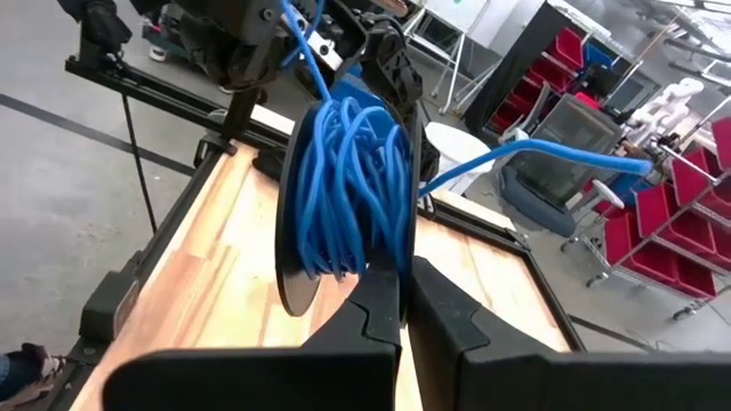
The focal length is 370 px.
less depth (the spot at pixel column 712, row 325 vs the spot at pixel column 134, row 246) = spot at pixel column 134, row 246
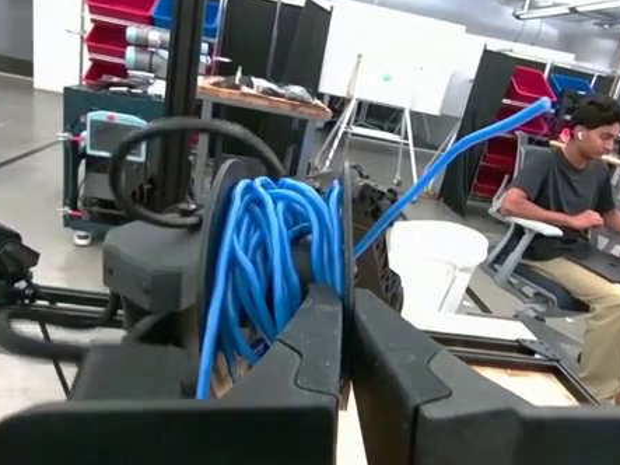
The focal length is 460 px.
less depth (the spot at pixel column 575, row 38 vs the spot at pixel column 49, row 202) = spot at pixel column 49, row 202
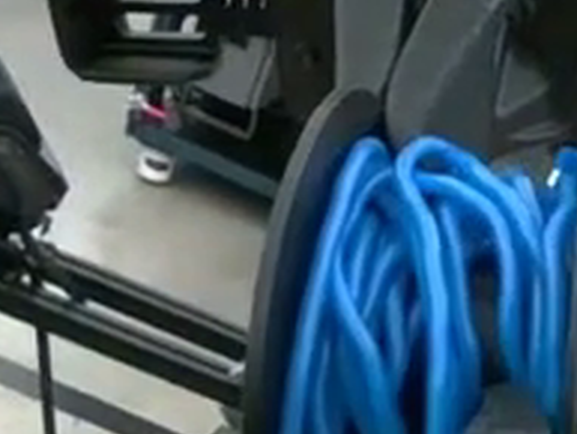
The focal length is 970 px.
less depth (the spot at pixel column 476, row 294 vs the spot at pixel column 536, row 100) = spot at pixel column 476, row 294
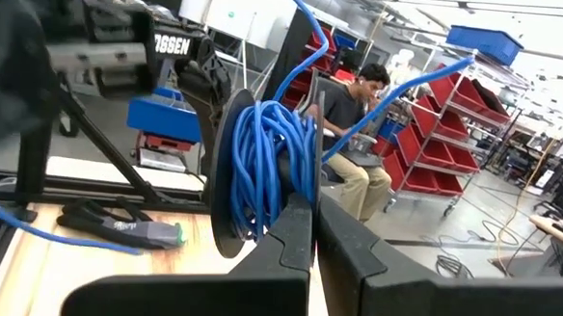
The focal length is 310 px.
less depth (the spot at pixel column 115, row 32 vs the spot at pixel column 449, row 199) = spot at pixel column 115, row 32
